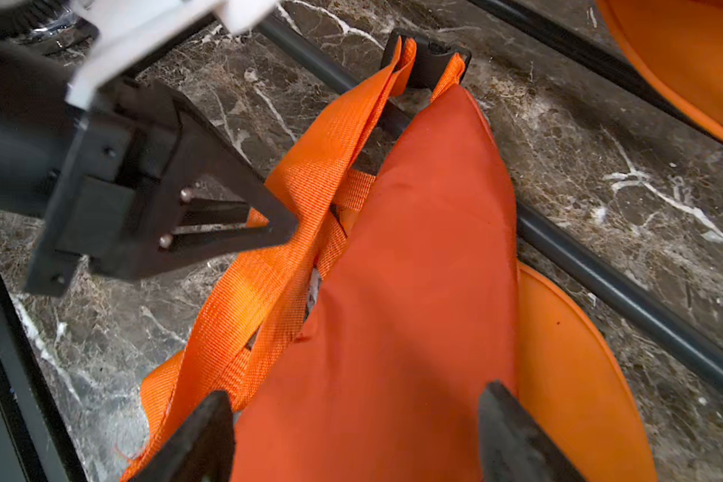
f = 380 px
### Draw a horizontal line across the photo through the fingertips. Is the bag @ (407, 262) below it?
No.

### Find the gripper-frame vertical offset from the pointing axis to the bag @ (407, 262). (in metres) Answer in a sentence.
Go 0.042 m down.

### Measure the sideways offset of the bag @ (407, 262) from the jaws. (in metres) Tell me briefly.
Just about 0.027 m right.

